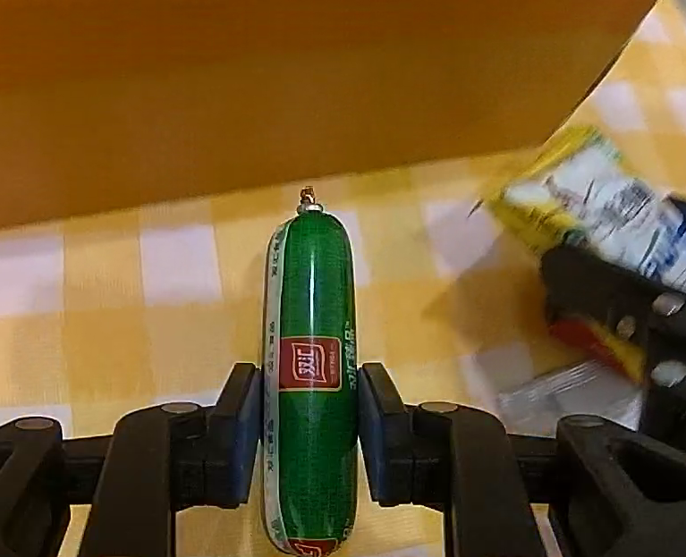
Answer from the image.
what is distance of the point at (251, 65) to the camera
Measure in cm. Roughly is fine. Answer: 19 cm.
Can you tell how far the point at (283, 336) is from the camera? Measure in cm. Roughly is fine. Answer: 15 cm.
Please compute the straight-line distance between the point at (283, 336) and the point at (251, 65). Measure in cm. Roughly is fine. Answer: 8 cm.
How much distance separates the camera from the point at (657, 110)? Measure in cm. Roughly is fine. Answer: 33 cm.
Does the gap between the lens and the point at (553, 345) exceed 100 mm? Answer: Yep.
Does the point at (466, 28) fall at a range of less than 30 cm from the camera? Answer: Yep.
